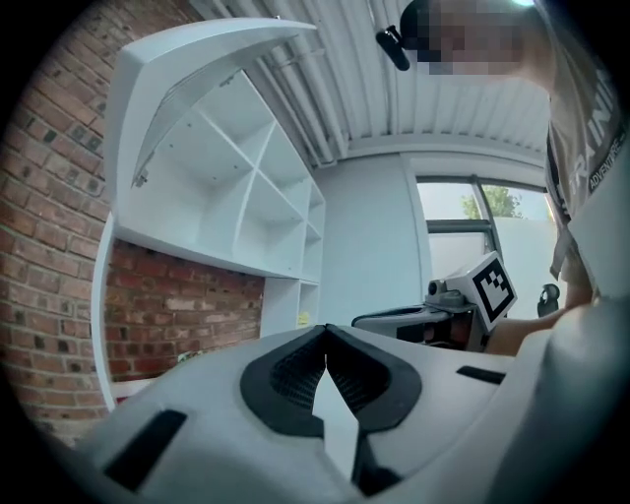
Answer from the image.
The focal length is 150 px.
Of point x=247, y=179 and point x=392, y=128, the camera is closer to point x=247, y=179.
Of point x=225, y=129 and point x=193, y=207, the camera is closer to point x=193, y=207.
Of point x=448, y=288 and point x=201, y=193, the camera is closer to point x=448, y=288.
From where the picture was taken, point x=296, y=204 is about 33.8 inches away.
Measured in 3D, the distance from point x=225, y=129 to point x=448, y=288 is 37.1 inches.
